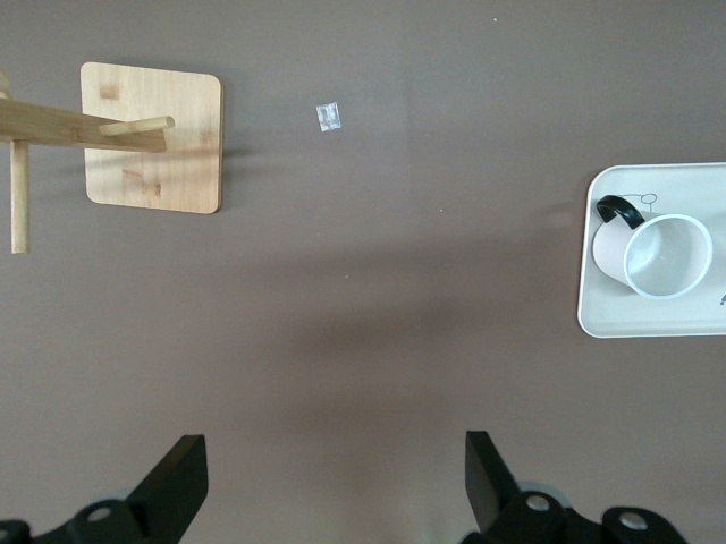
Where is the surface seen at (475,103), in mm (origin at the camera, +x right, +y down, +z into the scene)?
(128, -203, 513)

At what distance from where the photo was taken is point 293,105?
0.515 meters

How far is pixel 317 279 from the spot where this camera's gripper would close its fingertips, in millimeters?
407

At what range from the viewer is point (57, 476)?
0.632m

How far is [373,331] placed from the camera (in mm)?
579

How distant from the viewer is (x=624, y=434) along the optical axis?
2.006 feet

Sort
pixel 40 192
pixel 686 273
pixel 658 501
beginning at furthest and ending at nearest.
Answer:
1. pixel 658 501
2. pixel 40 192
3. pixel 686 273

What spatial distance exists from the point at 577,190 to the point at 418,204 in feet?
0.645

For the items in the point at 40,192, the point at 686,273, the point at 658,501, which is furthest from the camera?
the point at 658,501

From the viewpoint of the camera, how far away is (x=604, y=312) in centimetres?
56.9

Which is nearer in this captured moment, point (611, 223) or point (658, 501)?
point (611, 223)

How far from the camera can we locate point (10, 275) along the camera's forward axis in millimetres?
565

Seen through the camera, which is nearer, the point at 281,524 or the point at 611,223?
the point at 611,223

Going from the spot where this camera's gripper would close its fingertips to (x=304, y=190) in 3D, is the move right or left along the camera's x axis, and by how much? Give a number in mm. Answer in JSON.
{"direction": "left", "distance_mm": 65}

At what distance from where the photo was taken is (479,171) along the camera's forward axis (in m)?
0.531

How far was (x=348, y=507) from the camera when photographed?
641 mm

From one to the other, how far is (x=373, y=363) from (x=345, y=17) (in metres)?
0.421

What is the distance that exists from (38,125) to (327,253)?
1.034ft

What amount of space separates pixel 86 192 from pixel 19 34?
0.599 feet

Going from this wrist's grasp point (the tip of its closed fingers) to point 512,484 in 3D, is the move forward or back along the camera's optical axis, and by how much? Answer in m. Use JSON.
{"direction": "back", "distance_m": 0.048}

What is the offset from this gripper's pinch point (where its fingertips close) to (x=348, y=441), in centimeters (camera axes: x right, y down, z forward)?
(-1.5, 16.9, 45.2)

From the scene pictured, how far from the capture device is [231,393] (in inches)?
23.65

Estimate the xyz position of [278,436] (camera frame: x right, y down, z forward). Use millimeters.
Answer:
(-124, 225, 616)

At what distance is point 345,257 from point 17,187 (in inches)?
13.14

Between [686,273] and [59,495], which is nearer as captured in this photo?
[686,273]

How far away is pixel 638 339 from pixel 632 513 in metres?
0.570

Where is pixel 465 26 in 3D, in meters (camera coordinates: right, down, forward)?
(0.112, -0.284, 0.494)
